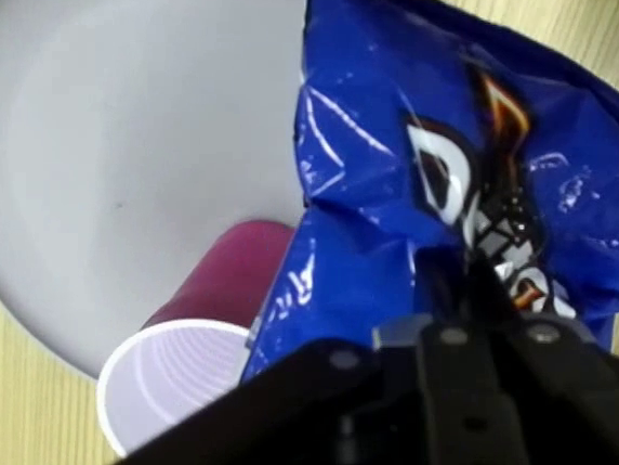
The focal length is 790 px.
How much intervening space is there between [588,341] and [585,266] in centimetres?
3.2

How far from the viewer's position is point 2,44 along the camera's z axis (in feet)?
1.283

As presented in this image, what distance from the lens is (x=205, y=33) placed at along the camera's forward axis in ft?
1.231

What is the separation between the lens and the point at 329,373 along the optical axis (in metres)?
0.116

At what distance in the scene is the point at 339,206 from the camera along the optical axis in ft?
0.523

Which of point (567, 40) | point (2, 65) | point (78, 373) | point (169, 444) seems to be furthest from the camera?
point (78, 373)

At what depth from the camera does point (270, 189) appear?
403mm

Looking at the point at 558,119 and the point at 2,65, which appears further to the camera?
the point at 2,65

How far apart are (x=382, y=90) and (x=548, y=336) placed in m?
0.057

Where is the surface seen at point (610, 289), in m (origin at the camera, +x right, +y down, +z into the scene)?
(0.060, 0.011, 0.158)

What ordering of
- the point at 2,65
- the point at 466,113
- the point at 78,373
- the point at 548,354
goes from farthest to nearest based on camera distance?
the point at 78,373 → the point at 2,65 → the point at 466,113 → the point at 548,354

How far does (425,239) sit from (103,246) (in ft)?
1.004

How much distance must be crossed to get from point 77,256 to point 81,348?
0.054m

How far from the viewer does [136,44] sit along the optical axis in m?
0.383

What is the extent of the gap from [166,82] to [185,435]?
1.008ft

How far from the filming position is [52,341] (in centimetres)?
44.0

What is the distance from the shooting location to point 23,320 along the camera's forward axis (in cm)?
43.4

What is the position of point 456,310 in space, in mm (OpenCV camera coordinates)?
(26, 14, 141)

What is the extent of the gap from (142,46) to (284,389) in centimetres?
30.3

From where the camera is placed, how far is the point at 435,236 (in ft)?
0.510

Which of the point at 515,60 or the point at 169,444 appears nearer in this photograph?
the point at 169,444

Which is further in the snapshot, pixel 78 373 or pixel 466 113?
pixel 78 373

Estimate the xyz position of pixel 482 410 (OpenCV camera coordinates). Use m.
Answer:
(0.022, 0.023, 0.101)
